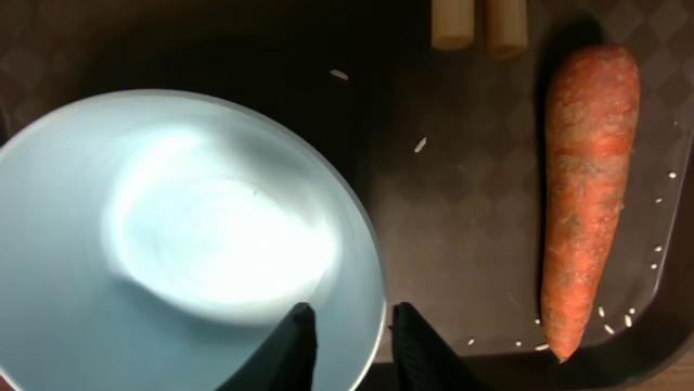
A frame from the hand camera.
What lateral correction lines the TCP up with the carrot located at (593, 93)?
Right 3.2 in.

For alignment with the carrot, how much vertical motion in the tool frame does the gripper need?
Up 2.1 in.

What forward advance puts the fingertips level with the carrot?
1.8 in.

